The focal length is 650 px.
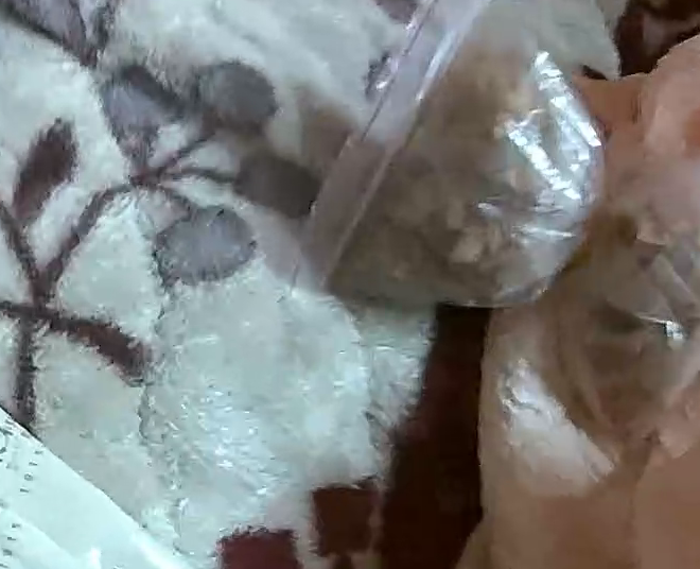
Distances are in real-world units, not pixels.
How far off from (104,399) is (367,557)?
77 millimetres

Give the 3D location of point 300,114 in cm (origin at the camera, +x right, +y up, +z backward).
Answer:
(-1.2, 4.9, -18.4)

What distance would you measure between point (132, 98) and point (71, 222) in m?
0.046

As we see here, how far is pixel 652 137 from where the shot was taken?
0.167 m

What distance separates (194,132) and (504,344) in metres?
0.103

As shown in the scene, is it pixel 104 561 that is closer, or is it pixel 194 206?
pixel 104 561

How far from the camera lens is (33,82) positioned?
171 millimetres

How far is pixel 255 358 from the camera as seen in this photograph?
6.12 inches

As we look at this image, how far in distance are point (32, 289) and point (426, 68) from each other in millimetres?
109

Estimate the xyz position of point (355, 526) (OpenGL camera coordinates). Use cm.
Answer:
(0.3, -6.0, -15.7)

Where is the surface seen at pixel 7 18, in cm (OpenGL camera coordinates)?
(-9.8, 9.1, -17.4)

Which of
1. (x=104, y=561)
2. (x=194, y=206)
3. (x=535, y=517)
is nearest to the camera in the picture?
(x=104, y=561)

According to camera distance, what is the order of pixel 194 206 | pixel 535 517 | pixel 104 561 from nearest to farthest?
1. pixel 104 561
2. pixel 535 517
3. pixel 194 206

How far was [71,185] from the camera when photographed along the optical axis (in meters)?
0.161

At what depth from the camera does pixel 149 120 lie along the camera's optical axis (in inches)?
7.01

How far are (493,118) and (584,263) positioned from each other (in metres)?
0.042

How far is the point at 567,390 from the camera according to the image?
16.5 centimetres

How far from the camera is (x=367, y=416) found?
0.165 m

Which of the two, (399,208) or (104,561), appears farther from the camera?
(399,208)

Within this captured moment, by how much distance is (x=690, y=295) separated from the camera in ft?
0.478

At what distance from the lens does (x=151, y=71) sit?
0.177 m

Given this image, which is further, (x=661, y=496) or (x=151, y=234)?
(x=151, y=234)

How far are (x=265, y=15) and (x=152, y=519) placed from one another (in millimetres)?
173
